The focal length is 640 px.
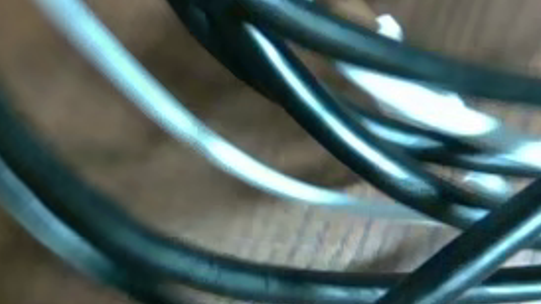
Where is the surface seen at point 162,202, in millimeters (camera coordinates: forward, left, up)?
(118, 20, -9)

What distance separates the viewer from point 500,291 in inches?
4.86

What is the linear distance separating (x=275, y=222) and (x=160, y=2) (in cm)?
4.7

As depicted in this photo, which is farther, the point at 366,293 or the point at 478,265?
the point at 366,293

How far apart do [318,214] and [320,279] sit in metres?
0.013

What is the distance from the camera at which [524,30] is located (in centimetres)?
14.2

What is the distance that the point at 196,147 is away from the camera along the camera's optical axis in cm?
12.1

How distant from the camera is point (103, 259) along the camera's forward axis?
0.114 m

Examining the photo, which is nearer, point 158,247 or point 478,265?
point 478,265

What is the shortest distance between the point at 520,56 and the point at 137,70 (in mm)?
78

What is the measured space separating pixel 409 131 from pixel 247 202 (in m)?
0.032

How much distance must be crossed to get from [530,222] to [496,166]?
56 millimetres

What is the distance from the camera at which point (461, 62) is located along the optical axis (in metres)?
0.133

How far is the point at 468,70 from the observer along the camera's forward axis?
0.132 meters

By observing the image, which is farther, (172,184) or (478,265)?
(172,184)

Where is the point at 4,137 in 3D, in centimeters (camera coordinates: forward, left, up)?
(11.4, 4.9, 0.3)

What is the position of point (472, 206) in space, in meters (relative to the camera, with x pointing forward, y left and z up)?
(0.119, -0.036, -0.010)

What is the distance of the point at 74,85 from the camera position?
0.118m

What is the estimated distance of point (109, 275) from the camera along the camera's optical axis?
0.114 meters

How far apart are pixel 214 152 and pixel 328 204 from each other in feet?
0.079

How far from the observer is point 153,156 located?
119 millimetres
